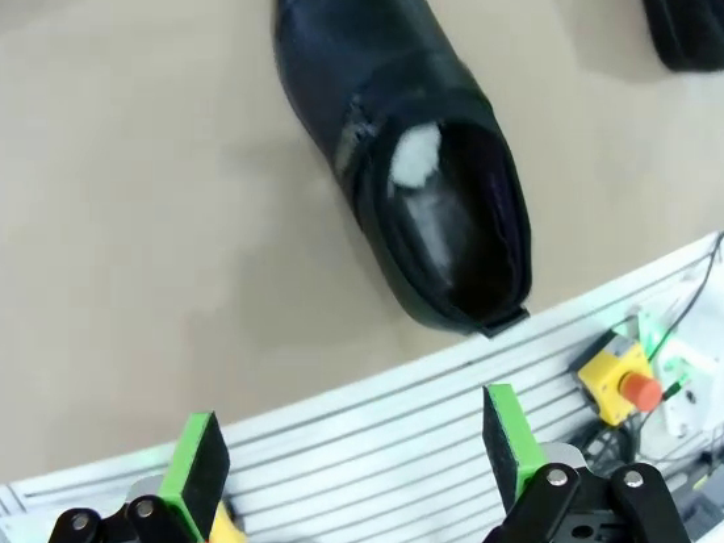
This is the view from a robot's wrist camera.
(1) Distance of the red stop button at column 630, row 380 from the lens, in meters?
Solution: The range from the camera to the red stop button at column 630, row 380 is 0.460 meters.
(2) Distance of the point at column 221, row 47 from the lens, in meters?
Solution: The range from the camera to the point at column 221, row 47 is 0.257 meters.
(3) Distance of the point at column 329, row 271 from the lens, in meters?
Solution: The range from the camera to the point at column 329, row 271 is 0.297 meters.
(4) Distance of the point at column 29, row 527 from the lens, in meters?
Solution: The range from the camera to the point at column 29, row 527 is 0.407 meters.
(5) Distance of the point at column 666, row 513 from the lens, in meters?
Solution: The range from the camera to the point at column 666, row 513 is 0.075 meters.
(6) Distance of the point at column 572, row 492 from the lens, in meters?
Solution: The range from the camera to the point at column 572, row 492 is 0.086 meters.
